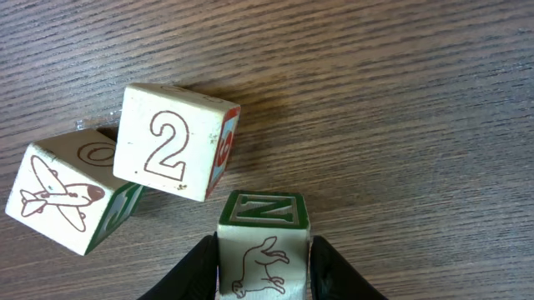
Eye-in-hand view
### In the unaltered camera image, is the airplane cube @ x=71, y=200 to the right or left of the gripper?
Left.

### If every pixel's x is replaced by image width minus x, does the cream picture cube @ x=178, y=122 then sit to the left or right of the airplane cube @ x=71, y=200?
Left.

